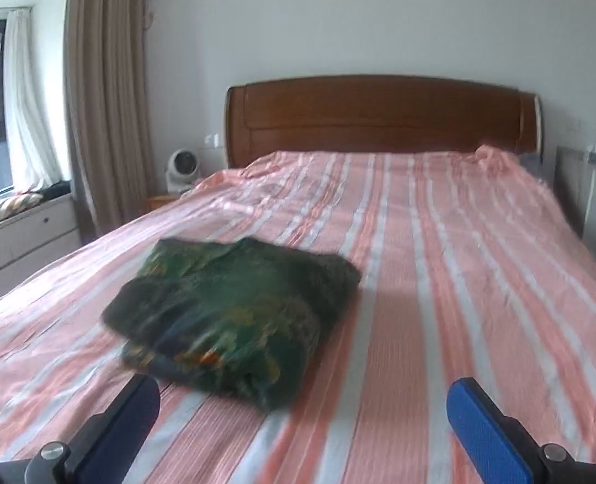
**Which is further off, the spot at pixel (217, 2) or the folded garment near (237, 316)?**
spot at pixel (217, 2)

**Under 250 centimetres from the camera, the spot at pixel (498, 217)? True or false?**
True

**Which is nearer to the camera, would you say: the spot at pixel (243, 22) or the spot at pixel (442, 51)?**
spot at pixel (442, 51)

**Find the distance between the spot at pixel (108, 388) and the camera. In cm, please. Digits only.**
38

